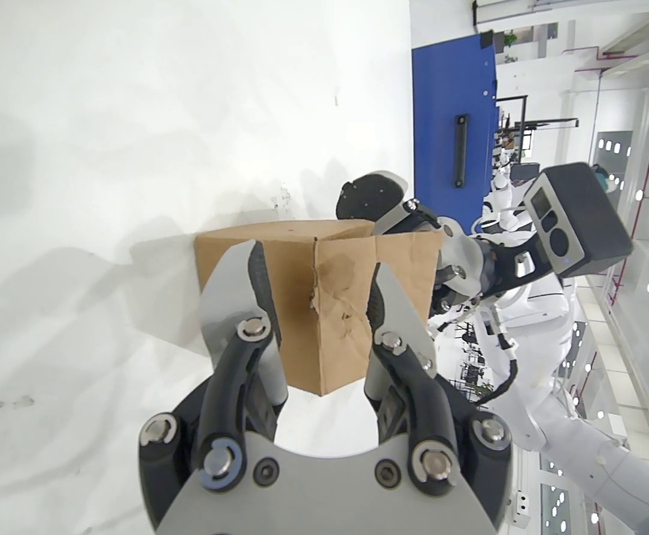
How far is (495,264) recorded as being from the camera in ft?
0.848

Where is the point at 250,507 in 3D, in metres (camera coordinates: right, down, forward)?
(-0.014, 0.045, 0.051)

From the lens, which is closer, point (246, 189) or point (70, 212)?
point (70, 212)

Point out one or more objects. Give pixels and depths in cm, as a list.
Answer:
- carton [336, 346]: 14.7 cm
- blue bin [452, 100]: 53.8 cm

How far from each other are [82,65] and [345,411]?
412 mm

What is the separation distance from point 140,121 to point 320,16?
213 mm

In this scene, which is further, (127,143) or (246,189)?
(246,189)

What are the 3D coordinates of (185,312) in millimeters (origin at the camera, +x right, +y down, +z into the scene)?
(-81, 26, 166)

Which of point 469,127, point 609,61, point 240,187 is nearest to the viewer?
point 240,187

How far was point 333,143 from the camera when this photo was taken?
11.50 inches

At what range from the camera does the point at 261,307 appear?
9.8 cm

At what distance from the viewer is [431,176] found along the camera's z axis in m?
0.592

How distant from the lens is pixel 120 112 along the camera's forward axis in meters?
0.127

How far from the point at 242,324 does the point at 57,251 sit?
3.57 inches

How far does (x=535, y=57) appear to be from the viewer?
540.3 centimetres

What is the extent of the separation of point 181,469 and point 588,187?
0.237 metres

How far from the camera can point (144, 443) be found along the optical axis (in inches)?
2.50

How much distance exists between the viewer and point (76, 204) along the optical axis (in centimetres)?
11.7
